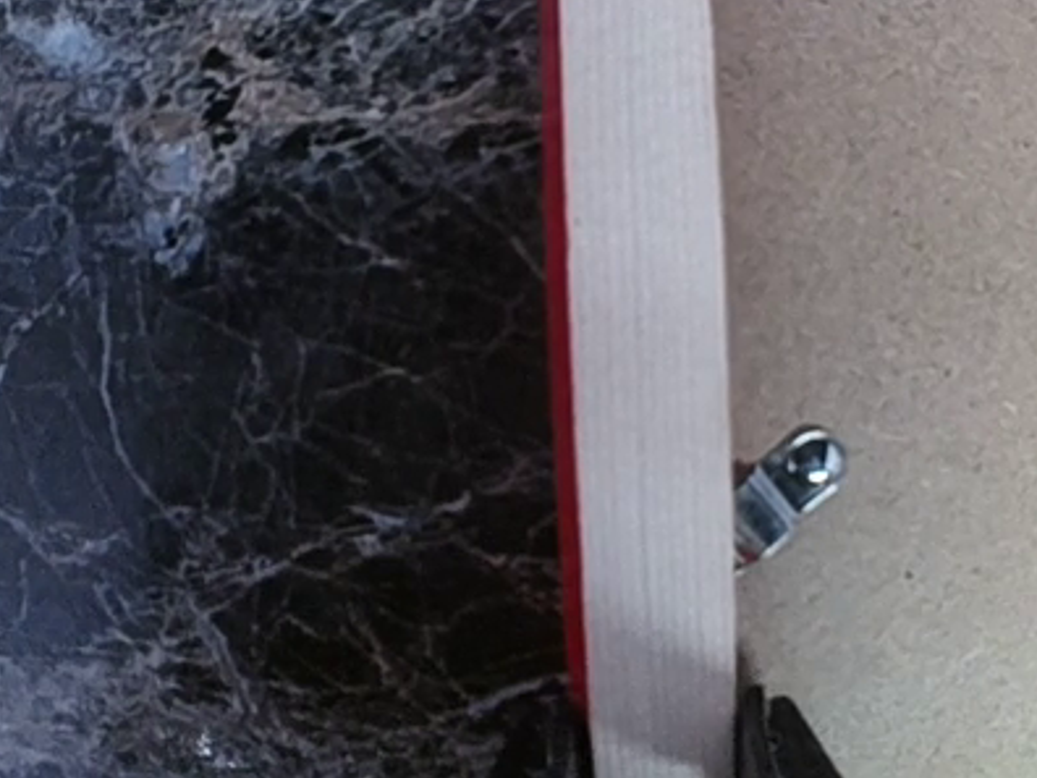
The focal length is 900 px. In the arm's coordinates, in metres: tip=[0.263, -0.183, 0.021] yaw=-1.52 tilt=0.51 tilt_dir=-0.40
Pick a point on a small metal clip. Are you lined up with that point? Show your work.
Small metal clip: pixel (794, 480)
Spot straight below the gripper: (661, 739)
Gap right in the picture ~ 0.017 m
Gap up in the picture ~ 0.028 m
Picture right, in the arm's axes = (cos(yaw), sin(yaw)) = (cos(-1.52), sin(-1.52)) = (0.051, -0.999)
Picture up, in the arm's axes = (-sin(yaw), cos(yaw)) = (0.999, 0.051)
Move = gap right * picture right + gap up * picture up = 0.017 * (0.051, -0.999) + 0.028 * (0.999, 0.051) = (0.029, -0.016) m
New position = tip + move = (0.263, -0.183) + (0.029, -0.016) = (0.292, -0.199) m
Distance to move = sqrt(0.029**2 + (-0.016)**2) = 0.033 m
Lined up (within 0.02 m)? 0.033 >= 0.02, so no
